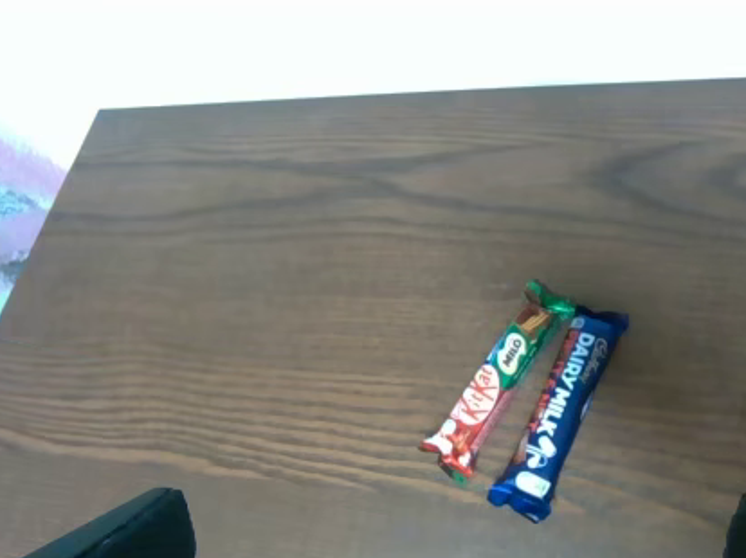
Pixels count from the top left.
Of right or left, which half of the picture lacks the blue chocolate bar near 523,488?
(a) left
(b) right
(a) left
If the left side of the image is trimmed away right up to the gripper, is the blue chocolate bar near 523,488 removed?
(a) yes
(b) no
(b) no
